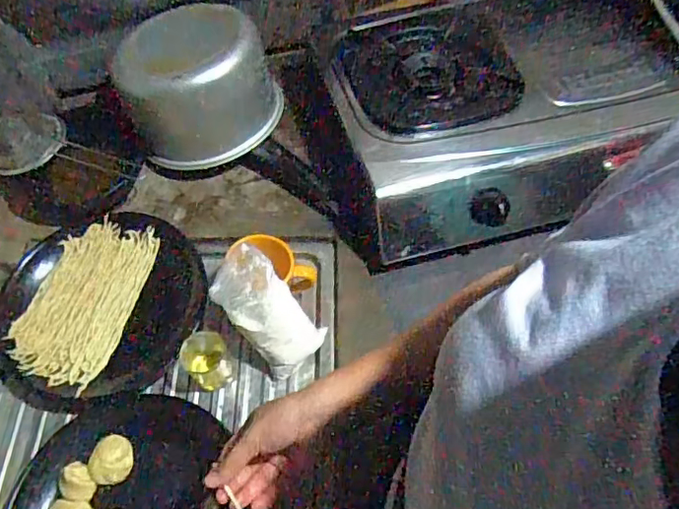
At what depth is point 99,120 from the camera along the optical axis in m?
0.759

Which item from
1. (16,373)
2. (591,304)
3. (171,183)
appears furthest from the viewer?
(171,183)

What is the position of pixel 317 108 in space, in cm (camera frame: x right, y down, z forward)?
(-3.1, -20.3, 77.3)

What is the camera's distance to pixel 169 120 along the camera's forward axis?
777mm

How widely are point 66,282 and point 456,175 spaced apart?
0.511m

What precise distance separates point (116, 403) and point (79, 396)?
0.158 ft

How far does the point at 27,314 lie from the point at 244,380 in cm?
28.4

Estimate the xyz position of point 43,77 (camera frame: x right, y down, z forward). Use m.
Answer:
(-0.391, -0.235, 0.709)

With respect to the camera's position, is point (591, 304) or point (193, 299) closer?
point (591, 304)

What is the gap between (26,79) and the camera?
70.5 centimetres

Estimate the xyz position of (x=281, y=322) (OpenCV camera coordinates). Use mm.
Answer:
(-66, 76, 621)

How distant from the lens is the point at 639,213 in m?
0.266

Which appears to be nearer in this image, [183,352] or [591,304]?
[591,304]

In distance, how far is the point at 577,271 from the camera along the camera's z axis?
273 mm

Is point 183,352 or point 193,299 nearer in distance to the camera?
point 183,352

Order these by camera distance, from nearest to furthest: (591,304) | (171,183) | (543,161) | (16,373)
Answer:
(591,304), (16,373), (543,161), (171,183)

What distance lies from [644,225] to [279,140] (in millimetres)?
595

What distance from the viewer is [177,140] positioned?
0.799 meters

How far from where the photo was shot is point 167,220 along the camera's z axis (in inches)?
29.47

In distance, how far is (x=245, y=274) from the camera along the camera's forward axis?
597 mm

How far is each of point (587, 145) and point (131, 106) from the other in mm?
598

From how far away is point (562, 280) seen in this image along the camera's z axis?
0.909 feet

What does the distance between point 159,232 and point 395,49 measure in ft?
1.307
